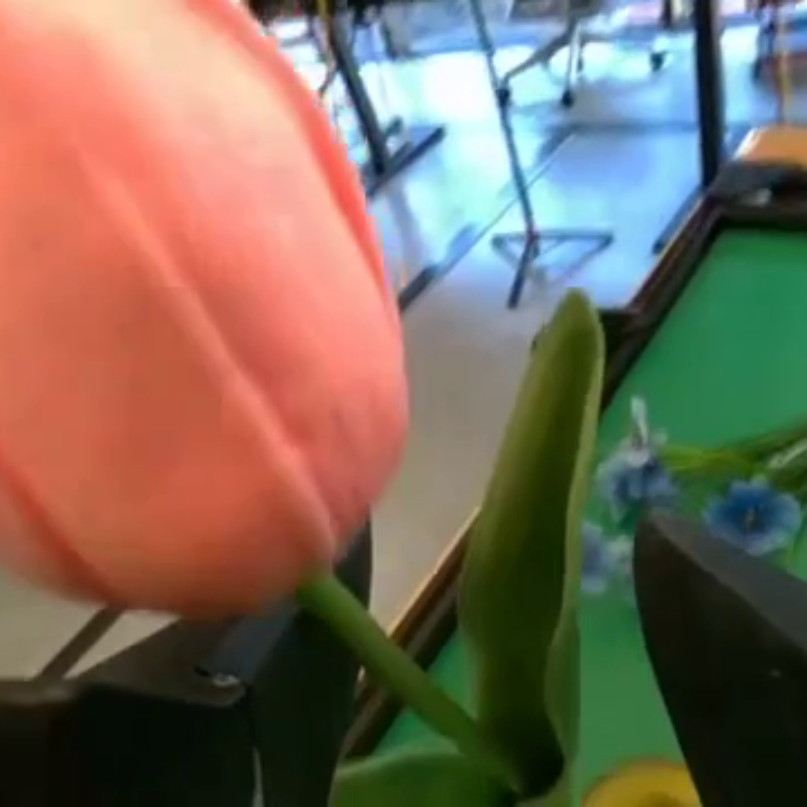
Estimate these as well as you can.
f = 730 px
Find: distance between gripper tips and the pink tulip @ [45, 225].
A. 7.6 centimetres
B. 15.7 centimetres
Answer:
A
Please say whether the stem @ [326, 595] lies to the right of the robot's hand.
A. Yes
B. No
Answer:
B
